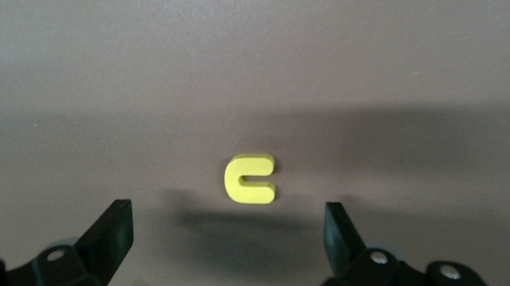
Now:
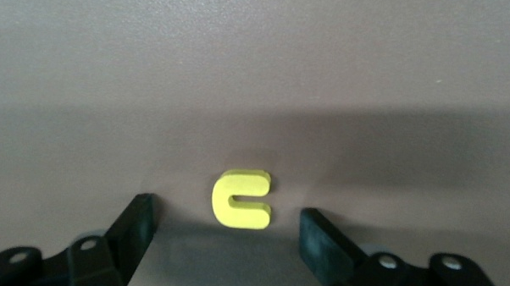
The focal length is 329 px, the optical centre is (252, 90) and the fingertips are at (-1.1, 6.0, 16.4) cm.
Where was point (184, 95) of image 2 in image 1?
[197, 91]
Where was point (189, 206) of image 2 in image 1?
[204, 186]
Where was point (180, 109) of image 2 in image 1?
[194, 103]
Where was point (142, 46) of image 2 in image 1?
[160, 50]
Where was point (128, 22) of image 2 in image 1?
[147, 29]
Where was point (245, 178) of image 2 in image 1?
[252, 161]
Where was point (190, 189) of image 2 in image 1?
[204, 171]
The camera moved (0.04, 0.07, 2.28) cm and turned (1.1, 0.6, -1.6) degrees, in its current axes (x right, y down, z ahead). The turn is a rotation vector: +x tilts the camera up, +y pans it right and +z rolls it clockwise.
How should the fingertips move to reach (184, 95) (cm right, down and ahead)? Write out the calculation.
Match in image 1: (197, 91)
Lens distortion: small
With the camera's turn undone = (197, 91) rotated by (-1.1, -0.6, 1.6) degrees = (193, 96)
Parallax in x = 193 − 184 = 9 px, too small to triangulate
Depth ≈ 14.5 cm
Right of the camera = (x − centre x) × depth ÷ focal length = (184 − 252) × 14.5 ÷ 329 = -3.0 cm
Down from the camera = (y − centre y) × depth ÷ focal length = (95 − 90) × 14.5 ÷ 329 = 0.2 cm
Offset = (right, down, depth) − fingertips = (-3.0, 0.2, 14.5) − (-1.1, 6.0, 16.4) = (-1.9, -5.8, -1.9) cm
Between the fingers? no
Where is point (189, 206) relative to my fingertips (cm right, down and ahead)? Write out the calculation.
Match in image 1: (204, 186)
Lens distortion: small, but there's too little parallax to triangulate reliably
Depth ≈ 14.9 cm
Right of the camera = (x − centre x) × depth ÷ focal length = (189 − 252) × 14.9 ÷ 329 = -2.9 cm
Down from the camera = (y − centre y) × depth ÷ focal length = (206 − 90) × 14.9 ÷ 329 = 5.3 cm
Offset = (right, down, depth) − fingertips = (-2.9, 5.3, 14.9) − (-1.1, 6.0, 16.4) = (-1.8, -0.7, -1.5) cm
Between the fingers? yes
